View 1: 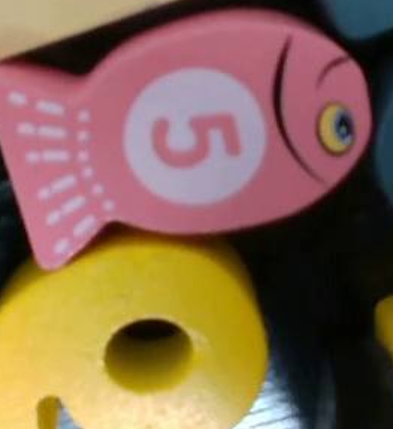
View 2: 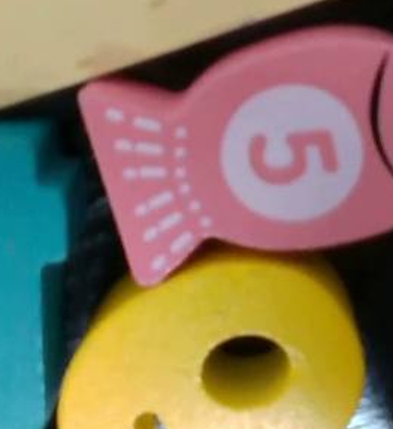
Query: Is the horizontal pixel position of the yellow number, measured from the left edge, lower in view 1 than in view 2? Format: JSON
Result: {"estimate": "yes"}
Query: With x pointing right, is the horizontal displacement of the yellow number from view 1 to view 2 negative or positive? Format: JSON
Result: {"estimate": "positive"}
